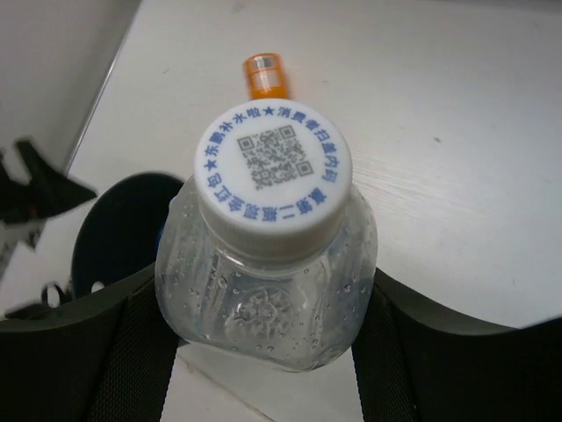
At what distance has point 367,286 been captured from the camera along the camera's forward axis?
10.3 centimetres

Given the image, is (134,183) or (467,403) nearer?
(467,403)

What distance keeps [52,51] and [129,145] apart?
0.264 metres

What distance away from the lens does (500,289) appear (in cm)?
44.1

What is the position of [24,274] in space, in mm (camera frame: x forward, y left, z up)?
(762, 576, -131)

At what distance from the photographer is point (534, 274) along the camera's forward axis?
431mm

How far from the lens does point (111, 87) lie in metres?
0.771

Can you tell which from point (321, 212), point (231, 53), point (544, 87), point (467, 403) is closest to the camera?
point (467, 403)

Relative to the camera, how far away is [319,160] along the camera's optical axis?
82 millimetres

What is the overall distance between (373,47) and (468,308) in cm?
42.5

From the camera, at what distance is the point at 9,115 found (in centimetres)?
70.1

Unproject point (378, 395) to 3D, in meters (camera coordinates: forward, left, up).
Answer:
(0.091, -0.026, -0.048)

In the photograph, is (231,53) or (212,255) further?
(231,53)

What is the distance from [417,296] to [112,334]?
7.7 cm

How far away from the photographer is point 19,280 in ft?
2.506

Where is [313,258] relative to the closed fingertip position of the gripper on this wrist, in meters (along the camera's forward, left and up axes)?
(-0.061, -0.015, 0.006)

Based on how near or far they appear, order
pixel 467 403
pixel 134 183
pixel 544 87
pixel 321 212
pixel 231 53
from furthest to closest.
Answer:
pixel 231 53
pixel 544 87
pixel 134 183
pixel 321 212
pixel 467 403

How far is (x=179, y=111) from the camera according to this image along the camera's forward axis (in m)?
0.686

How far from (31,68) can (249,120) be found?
84.6cm

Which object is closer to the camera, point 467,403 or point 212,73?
point 467,403

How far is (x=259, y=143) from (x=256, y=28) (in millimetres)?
664

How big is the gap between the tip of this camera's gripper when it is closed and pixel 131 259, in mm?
325

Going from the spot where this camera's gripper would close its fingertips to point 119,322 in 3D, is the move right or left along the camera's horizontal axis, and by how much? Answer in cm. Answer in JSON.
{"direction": "left", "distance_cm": 3.2}

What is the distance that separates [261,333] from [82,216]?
2.517 ft

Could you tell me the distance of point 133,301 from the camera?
8.9 cm

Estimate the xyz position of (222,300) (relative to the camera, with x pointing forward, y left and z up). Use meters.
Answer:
(0.094, 0.016, -0.023)

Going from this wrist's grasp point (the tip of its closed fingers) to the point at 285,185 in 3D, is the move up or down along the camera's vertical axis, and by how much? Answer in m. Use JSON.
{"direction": "up", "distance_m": 0.024}
